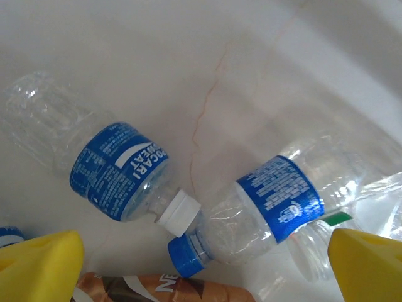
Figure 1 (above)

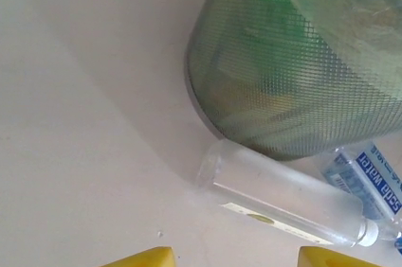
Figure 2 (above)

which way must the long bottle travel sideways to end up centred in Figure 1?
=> right
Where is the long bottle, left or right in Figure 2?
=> right
